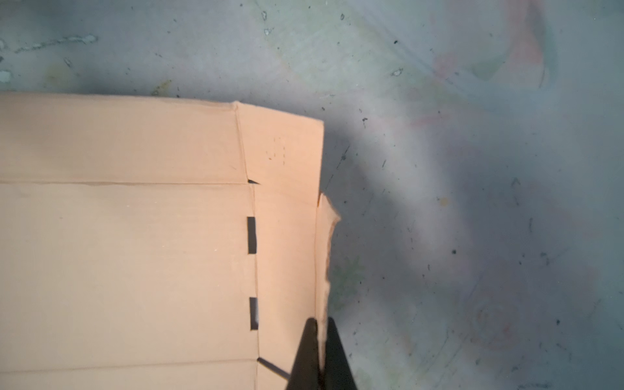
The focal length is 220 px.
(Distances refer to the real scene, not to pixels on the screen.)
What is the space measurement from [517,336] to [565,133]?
0.476ft

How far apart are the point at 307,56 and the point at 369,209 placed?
4.01 inches

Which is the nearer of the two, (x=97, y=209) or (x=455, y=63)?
(x=97, y=209)

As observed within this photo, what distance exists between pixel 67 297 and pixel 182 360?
7.2cm

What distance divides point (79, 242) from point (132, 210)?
0.033 m

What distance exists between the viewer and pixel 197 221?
13.0 centimetres

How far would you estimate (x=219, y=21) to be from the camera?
0.136 metres

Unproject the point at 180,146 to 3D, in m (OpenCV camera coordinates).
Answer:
(-0.081, -0.031, 0.131)

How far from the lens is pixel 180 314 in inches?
5.14

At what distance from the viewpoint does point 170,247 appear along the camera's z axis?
129 millimetres

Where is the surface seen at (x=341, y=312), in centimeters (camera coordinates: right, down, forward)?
(1.8, 6.8, 14.5)

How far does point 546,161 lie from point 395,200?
0.394ft

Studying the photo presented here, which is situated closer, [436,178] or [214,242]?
[214,242]

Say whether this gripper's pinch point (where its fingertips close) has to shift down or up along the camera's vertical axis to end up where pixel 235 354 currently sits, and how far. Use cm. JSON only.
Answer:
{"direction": "down", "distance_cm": 3.7}

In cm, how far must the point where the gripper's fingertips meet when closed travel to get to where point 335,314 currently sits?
5.4

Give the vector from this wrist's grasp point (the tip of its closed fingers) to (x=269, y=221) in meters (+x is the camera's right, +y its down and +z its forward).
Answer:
(-0.028, -0.040, 0.037)

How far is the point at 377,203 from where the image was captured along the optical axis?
14.8 centimetres

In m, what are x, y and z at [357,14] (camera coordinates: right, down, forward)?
(0.028, -0.116, 0.145)

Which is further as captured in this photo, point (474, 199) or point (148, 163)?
point (474, 199)

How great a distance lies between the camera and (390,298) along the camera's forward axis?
149 millimetres

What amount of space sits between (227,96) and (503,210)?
203mm

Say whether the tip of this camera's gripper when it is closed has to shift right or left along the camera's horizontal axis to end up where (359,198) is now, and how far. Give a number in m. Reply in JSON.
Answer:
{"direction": "right", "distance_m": 0.029}

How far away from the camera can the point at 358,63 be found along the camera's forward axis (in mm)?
146

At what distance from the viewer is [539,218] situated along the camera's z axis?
0.530ft

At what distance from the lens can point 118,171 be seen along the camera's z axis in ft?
0.407
